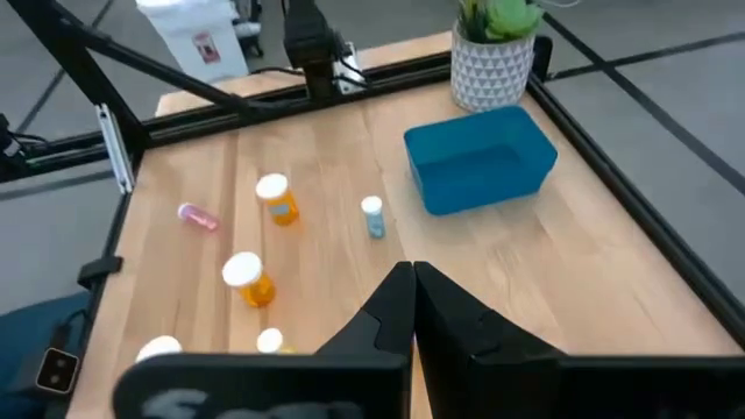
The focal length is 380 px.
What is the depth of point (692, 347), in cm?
38.3
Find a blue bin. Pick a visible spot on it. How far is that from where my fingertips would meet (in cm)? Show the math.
Where the fingertips would meet: at (411, 275), depth: about 10.9 cm
Blue bin: at (480, 160), depth: about 58.8 cm
Forward = object depth - fingertip depth = 58.8 - 10.9 = 47.9 cm
Right of the fingertips: about 15.4 cm
Down from the fingertips: about -9.9 cm
Distance = sqrt(forward^2 + right^2 + down^2) = sqrt(47.9^2 + 15.4^2 + (-9.9)^2) = 51.3 cm
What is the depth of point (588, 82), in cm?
204.8
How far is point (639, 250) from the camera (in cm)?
45.8
